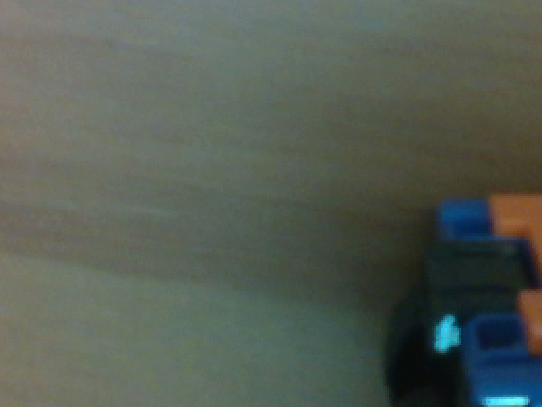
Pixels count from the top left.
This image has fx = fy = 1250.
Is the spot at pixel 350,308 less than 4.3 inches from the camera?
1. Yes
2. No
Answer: 2. No
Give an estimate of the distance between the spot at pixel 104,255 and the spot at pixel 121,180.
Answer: 0.5 inches.
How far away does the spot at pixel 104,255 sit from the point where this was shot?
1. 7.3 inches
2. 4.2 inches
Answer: 1. 7.3 inches
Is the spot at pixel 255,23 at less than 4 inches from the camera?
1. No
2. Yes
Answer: 1. No
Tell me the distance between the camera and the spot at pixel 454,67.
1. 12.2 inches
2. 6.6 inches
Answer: 2. 6.6 inches
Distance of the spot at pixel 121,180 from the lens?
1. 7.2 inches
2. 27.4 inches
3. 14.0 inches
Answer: 1. 7.2 inches
